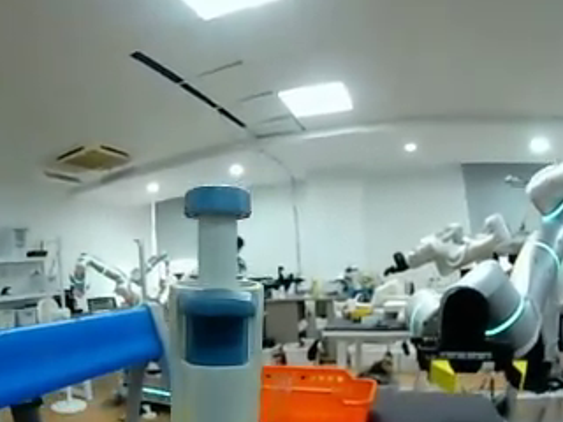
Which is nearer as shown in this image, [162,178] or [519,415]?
[519,415]

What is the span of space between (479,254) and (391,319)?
0.621m

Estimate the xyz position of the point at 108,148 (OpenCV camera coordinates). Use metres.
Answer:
(-1.931, -0.798, 3.953)

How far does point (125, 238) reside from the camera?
601.6cm

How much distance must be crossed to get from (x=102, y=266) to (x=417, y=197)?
432.5 cm

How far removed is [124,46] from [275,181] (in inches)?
149.83

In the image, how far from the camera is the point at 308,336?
4205 millimetres

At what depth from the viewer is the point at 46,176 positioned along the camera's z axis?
4.241 meters

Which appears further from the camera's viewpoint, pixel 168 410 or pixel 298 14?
pixel 168 410

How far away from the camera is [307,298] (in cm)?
436.2

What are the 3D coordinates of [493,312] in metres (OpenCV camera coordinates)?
(0.376, 0.148, 0.560)

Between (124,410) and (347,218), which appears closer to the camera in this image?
(124,410)

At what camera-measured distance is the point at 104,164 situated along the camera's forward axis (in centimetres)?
431.6

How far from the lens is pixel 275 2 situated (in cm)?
205.0

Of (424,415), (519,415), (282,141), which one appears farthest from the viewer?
(282,141)

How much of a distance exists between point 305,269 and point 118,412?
140.43 inches

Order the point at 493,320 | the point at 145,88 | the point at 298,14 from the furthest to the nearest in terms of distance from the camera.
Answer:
the point at 145,88, the point at 298,14, the point at 493,320

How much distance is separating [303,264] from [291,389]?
16.222 ft

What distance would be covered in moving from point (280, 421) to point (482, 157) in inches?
207.19

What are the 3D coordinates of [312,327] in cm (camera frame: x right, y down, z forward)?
(38.5, 135.6, 424.6)

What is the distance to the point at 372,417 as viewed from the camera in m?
0.661

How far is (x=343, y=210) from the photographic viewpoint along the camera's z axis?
5.500 meters

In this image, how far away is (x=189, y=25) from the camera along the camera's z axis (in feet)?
7.079
